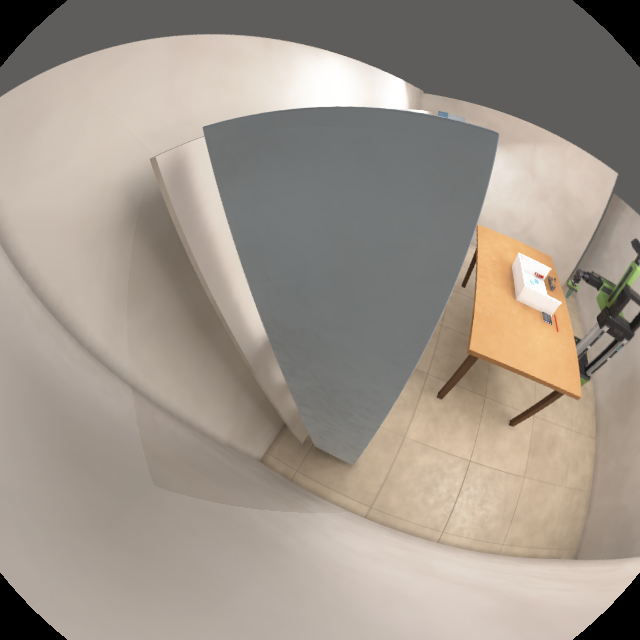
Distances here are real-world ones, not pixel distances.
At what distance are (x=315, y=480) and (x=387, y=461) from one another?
0.539 metres

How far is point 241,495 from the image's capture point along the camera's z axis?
0.377 meters

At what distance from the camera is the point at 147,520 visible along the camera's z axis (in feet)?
0.354

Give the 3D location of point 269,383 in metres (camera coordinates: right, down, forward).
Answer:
(-0.182, 0.229, 0.853)

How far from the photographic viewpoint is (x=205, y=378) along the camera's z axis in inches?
32.88

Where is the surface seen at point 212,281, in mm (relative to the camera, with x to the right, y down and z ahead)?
(-218, -78, 462)

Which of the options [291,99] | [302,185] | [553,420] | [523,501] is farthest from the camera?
[553,420]

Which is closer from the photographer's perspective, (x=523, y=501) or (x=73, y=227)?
(x=73, y=227)

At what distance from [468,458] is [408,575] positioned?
5.487 ft

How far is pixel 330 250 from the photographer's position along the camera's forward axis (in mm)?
280

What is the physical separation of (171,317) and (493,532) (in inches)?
94.55

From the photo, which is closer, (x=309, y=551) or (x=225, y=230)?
(x=309, y=551)

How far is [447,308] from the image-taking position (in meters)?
2.424

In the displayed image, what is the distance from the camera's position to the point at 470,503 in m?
1.221

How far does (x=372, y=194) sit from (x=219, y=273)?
37.1 centimetres

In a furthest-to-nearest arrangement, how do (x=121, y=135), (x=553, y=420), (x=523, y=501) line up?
(x=553, y=420) → (x=523, y=501) → (x=121, y=135)

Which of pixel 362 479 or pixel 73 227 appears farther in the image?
pixel 362 479

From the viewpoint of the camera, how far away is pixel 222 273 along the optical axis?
1.571ft

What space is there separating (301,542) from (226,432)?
93.9 centimetres

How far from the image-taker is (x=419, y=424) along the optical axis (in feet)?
5.569

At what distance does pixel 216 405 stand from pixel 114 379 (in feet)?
1.832

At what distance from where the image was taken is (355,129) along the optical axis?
0.161 metres

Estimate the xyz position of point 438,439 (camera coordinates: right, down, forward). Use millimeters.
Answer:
(919, 927, 1598)
